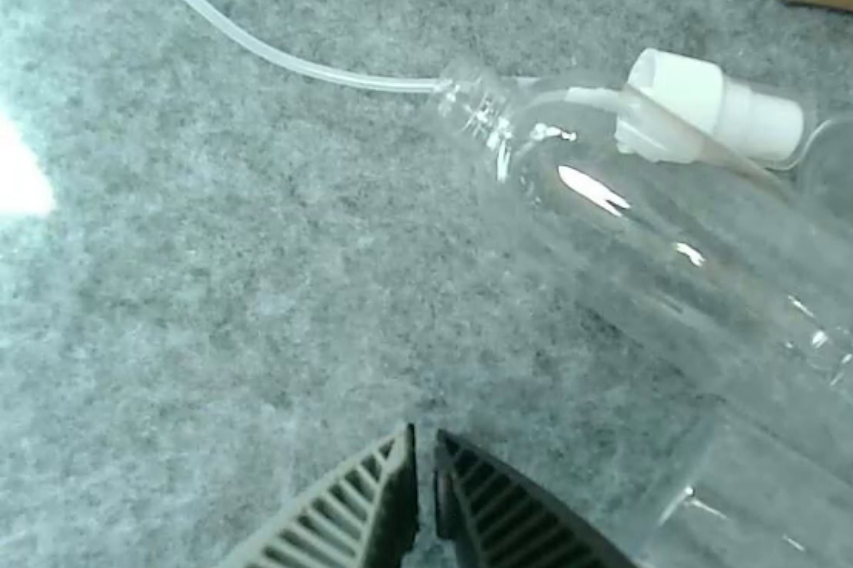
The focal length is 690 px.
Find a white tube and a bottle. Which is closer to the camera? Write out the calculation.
White tube: at (271, 54), depth ~ 17.2 cm
Bottle: at (789, 316), depth ~ 14.6 cm
Depths: 14.6 < 17.2
Answer: bottle
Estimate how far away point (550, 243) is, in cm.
15.7
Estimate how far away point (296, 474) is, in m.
0.15
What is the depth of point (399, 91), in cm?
17.1
